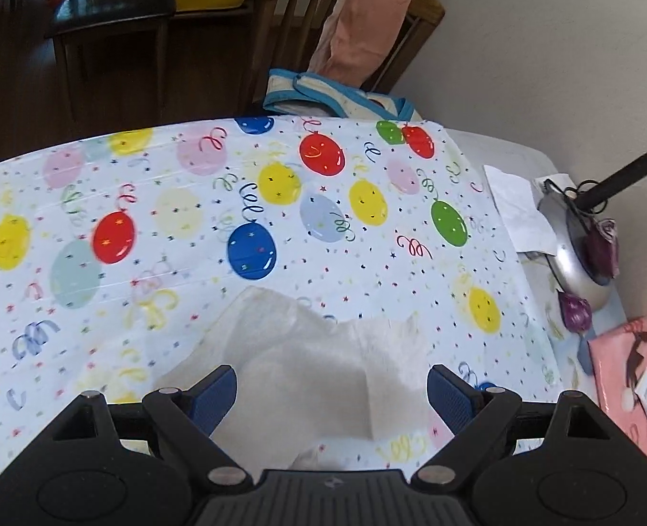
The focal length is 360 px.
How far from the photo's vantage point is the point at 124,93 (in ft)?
3.522

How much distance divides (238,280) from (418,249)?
0.529 ft

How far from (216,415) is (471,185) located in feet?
1.175

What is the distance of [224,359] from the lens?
0.694 ft

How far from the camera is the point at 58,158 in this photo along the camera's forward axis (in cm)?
23.3

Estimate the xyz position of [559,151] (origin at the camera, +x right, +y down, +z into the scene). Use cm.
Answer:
(43.1, -21.3, 53.1)

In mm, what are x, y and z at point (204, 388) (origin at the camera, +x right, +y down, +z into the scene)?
(-41, 42, 112)

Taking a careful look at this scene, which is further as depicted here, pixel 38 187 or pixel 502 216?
pixel 502 216

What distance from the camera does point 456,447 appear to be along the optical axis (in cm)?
6.5

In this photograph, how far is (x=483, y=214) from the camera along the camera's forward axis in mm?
364

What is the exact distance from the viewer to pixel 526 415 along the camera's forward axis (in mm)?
78

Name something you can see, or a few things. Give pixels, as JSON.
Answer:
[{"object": "tissue", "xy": [317, 349]}]

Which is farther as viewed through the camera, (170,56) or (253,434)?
(170,56)

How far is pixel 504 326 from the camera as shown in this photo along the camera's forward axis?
316 millimetres

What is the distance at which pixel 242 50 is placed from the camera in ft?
4.539

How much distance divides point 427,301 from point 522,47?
59.8cm

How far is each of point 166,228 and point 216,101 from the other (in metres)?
1.174

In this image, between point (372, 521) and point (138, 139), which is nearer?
point (372, 521)
